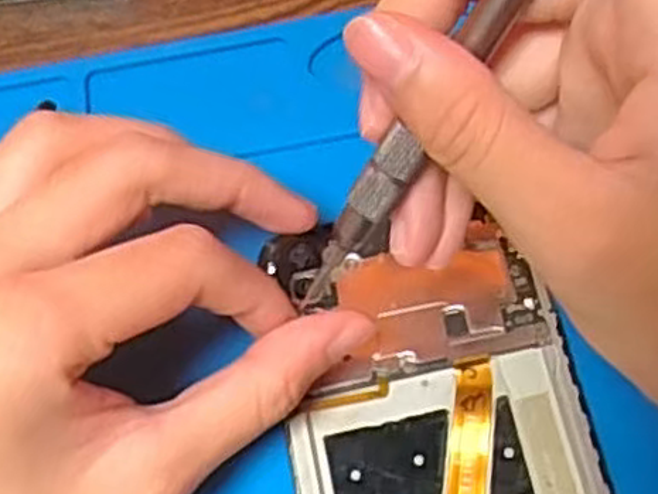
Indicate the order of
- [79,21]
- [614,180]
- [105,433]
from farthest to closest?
[79,21] > [105,433] > [614,180]

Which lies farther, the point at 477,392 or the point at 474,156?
the point at 477,392

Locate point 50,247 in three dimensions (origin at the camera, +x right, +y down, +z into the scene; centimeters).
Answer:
(-5.4, 0.0, 19.0)

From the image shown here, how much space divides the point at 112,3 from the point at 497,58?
0.152 m

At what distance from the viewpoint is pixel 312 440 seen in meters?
0.231

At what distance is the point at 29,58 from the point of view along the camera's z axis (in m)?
0.291

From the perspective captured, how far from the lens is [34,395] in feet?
0.574

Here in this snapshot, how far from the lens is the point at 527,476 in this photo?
0.224m

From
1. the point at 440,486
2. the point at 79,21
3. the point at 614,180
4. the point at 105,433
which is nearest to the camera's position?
the point at 614,180

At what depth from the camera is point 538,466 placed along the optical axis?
0.225 metres

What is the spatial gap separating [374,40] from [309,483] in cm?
10.9

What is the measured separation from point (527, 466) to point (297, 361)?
61 mm

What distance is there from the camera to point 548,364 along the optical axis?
0.765 ft

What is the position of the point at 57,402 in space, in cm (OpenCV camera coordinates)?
(-4.9, 2.8, 17.9)

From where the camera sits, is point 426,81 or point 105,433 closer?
point 426,81

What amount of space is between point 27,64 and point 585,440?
0.193 metres

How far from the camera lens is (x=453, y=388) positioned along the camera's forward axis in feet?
0.766

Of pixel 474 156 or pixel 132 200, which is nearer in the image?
pixel 474 156

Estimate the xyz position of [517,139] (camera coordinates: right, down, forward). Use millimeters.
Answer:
(33, -19, 164)

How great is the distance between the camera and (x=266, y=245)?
252 millimetres

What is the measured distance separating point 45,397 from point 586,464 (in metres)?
0.122

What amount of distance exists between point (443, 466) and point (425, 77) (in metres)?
0.101

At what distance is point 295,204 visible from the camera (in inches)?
8.69
